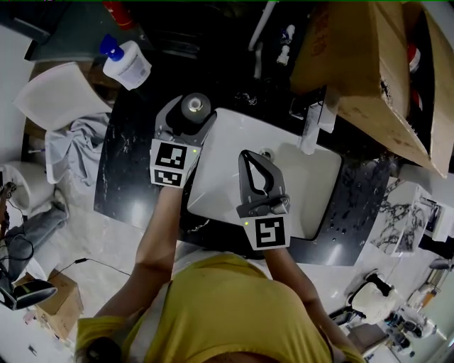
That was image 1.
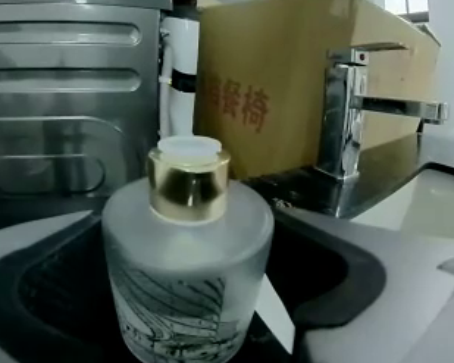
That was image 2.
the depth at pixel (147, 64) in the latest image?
Approximately 38.0 cm

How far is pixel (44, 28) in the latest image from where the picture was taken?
Approximately 24.9 cm

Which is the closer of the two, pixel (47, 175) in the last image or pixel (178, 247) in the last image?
Pixel (178, 247) in the last image

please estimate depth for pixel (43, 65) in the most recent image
Approximately 28.0 cm

